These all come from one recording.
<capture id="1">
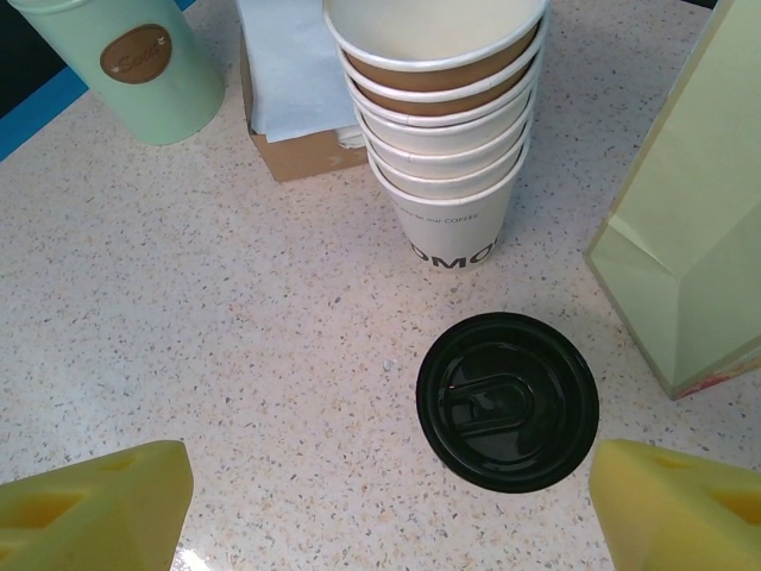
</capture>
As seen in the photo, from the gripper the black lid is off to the right.
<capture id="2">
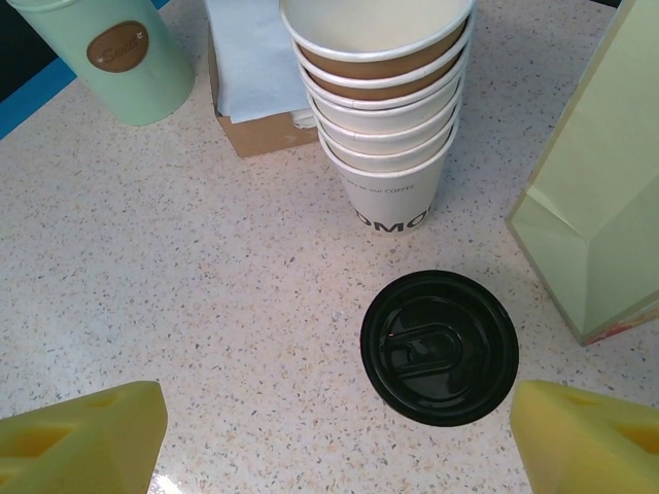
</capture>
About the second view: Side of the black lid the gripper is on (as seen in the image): left
